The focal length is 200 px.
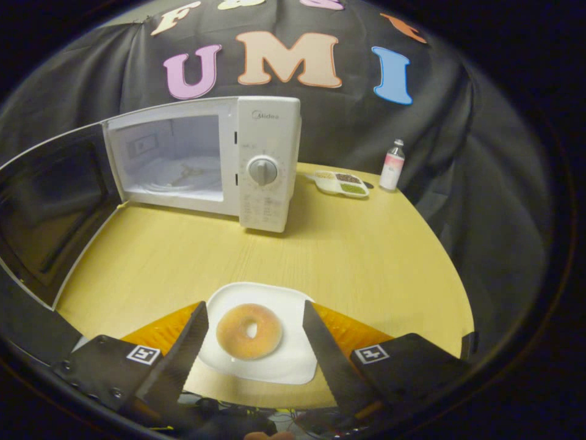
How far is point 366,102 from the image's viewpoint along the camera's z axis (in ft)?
1.733

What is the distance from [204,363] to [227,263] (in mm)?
174

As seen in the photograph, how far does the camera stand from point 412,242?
1.262ft

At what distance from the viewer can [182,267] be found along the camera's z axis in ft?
0.837

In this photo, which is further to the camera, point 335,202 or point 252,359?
point 335,202

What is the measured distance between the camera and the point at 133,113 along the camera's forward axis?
224mm

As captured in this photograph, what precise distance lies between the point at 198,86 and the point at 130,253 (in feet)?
2.357

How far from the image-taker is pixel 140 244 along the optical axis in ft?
0.895

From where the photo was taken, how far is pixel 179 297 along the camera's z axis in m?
0.212

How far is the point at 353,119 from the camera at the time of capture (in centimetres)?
58.4

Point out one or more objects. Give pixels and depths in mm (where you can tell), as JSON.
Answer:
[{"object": "golden ring-shaped bun", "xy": [249, 330]}, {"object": "counter", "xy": [354, 256], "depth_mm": 330}]

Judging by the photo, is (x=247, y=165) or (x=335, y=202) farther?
(x=335, y=202)

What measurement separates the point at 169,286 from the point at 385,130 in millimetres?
797

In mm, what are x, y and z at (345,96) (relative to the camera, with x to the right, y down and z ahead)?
(204, -472, 528)

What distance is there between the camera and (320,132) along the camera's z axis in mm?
635

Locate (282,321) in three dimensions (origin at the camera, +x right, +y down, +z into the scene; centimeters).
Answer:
(-0.7, 14.2, 21.1)

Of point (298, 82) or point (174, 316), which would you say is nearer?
point (174, 316)

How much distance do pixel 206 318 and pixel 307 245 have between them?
24.0 centimetres
